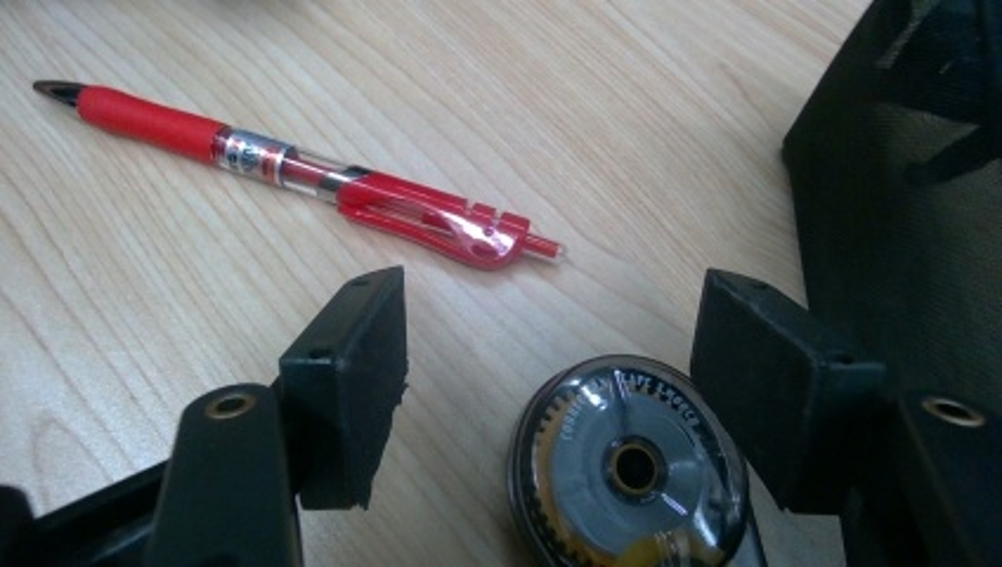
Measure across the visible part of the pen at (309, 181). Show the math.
True size ≈ 13.9 cm
Endpoints: (62, 103), (553, 258)
Size in pixels = √((553 - 62)² + (258 - 103)²) = 515 px
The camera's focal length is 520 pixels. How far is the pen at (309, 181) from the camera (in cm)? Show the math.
Depth = focal length · true size / size in pixels = 520 · 13.9 / 515 = 14.0 cm
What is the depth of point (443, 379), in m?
0.122
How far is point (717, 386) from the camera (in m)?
0.097
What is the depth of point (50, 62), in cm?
15.2
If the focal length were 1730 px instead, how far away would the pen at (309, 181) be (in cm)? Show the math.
Depth = focal length · true size / size in pixels = 1730 · 13.9 / 515 = 46.7 cm
